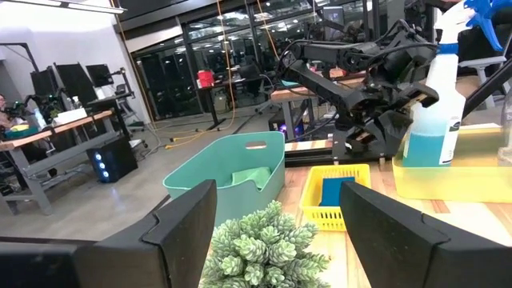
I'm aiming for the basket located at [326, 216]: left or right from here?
right

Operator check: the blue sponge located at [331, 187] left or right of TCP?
right

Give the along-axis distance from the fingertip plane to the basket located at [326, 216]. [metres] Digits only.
0.262

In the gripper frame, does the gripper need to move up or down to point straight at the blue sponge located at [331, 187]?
down

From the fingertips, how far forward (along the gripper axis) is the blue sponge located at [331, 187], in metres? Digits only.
0.359

